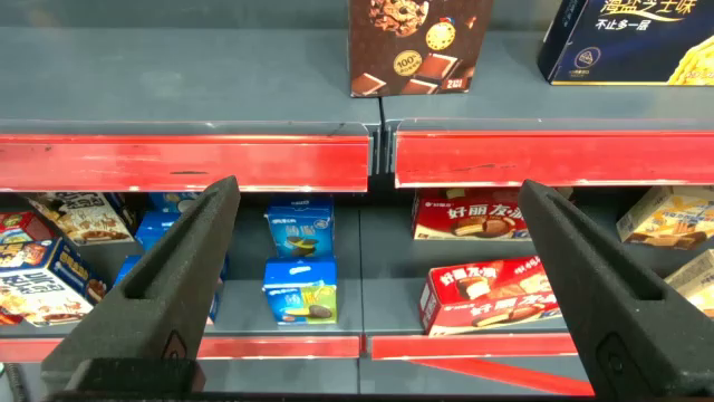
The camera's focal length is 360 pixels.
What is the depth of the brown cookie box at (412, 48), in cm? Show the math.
Physical span: about 9.5 cm
Edge pixels: (349, 48), (480, 48)
Span in the image = 480 - 349 = 131 px
Distance = focal length * physical span / span in the image = 360 * 9.5 / 131 = 26.1 cm
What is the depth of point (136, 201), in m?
0.682
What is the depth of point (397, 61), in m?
0.265
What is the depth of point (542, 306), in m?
0.558
